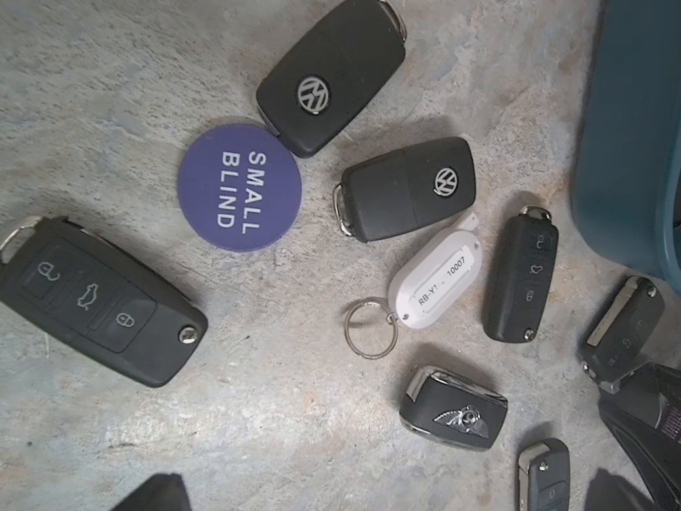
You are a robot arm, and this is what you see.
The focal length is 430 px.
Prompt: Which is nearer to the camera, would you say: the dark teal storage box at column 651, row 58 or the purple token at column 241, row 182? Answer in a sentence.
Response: Looking at the dark teal storage box at column 651, row 58 and the purple token at column 241, row 182, what sits nearer the lens is the purple token.

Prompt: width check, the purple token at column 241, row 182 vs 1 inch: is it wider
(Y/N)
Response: Y

